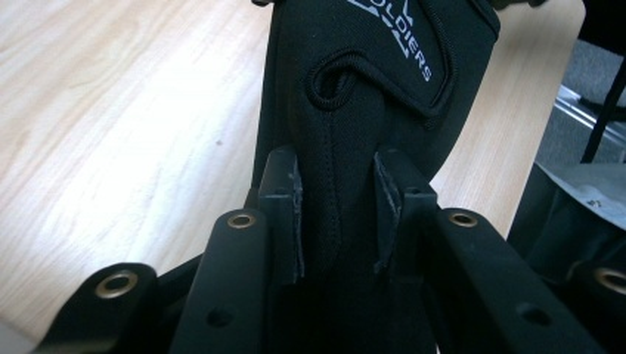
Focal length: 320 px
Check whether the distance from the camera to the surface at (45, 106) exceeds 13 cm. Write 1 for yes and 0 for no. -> 1
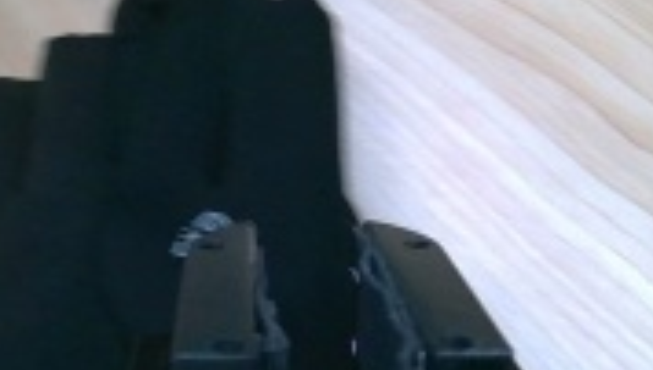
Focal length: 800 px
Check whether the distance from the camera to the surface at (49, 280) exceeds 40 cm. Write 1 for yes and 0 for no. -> 0
